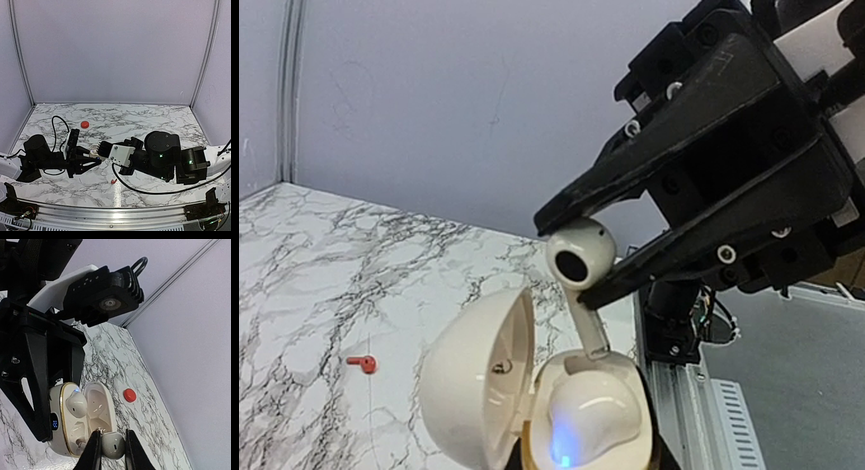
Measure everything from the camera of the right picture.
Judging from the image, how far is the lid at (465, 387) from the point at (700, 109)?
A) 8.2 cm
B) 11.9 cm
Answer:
A
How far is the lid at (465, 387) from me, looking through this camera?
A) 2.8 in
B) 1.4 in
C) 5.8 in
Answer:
A
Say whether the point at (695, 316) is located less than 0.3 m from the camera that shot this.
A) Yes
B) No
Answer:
B
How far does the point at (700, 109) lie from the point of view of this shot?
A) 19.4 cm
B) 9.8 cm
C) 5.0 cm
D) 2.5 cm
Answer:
B
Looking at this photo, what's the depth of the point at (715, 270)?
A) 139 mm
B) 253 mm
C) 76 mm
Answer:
A
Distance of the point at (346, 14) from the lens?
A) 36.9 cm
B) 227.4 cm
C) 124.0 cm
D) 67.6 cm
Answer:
D
